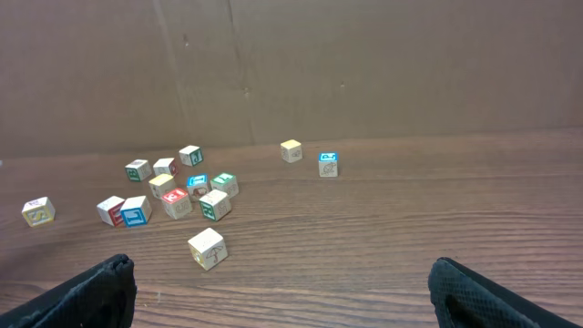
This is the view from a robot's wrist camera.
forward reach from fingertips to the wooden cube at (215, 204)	273mm
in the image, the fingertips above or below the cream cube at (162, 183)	below
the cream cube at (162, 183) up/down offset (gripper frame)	down 155mm
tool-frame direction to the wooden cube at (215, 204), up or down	down
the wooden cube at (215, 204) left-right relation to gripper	left
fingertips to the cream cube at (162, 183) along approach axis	343mm
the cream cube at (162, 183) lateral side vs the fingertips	left
